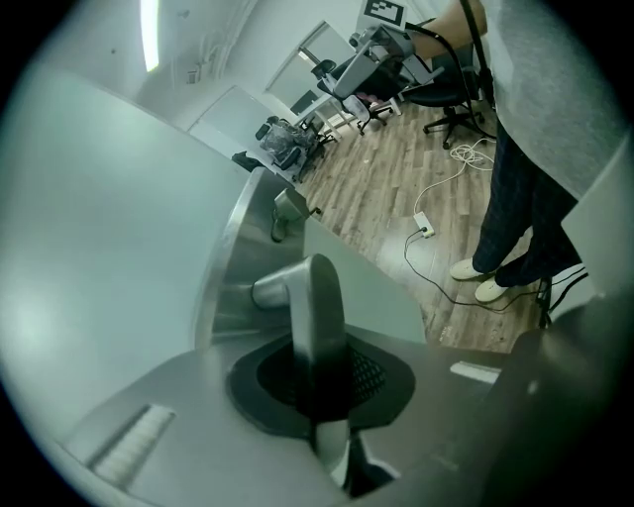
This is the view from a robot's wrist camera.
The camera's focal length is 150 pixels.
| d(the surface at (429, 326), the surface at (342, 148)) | 248.8 centimetres. |
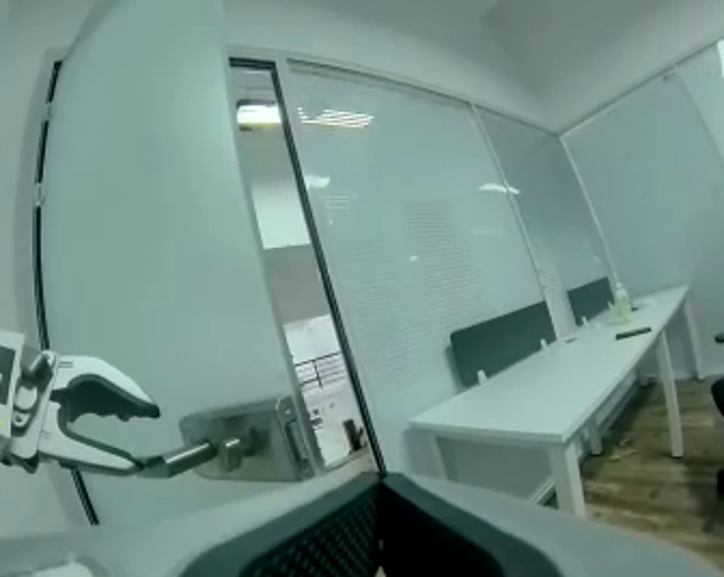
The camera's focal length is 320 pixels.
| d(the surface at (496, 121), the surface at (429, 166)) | 89.8 centimetres. |
